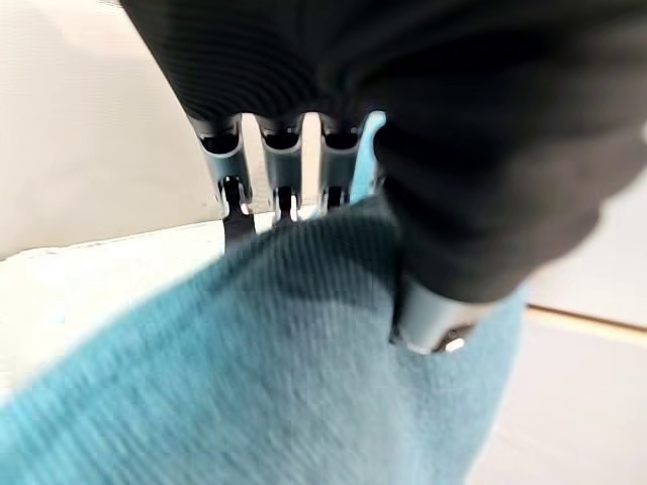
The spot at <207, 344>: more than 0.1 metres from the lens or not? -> No.
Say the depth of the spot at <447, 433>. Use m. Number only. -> 0.131
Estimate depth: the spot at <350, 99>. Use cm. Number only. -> 6.8
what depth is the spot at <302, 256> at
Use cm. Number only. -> 7.8
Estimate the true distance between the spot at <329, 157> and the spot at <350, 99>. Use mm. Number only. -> 53
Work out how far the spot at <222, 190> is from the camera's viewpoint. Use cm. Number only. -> 13.8
